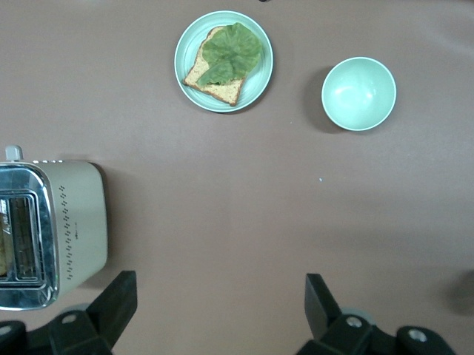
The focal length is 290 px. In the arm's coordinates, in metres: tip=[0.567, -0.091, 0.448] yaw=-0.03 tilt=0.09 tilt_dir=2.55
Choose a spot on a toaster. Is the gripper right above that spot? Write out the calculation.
Toaster: pixel (53, 216)
Going straight down, the gripper lands at: (250, 200)
Gap right in the image ≈ -0.320 m
Gap up in the image ≈ -0.004 m
Image right, in the arm's axes = (cos(yaw), sin(yaw)) = (cos(-0.03), sin(-0.03)) = (1.000, -0.030)
Image up, in the arm's axes = (-sin(yaw), cos(yaw)) = (0.030, 1.000)
Move = gap right × image right + gap up × image up = -0.320 × (1.000, -0.030) + (-0.004) × (0.030, 1.000) = (-0.320, 0.006) m
Target = tip + move = (0.567, -0.091) + (-0.320, 0.006) = (0.247, -0.085) m
Distance to move = √((-0.320)² + 0.006²) = 0.320 m
Lined up (within 0.02 m)? 0.320 ≥ 0.02, so no
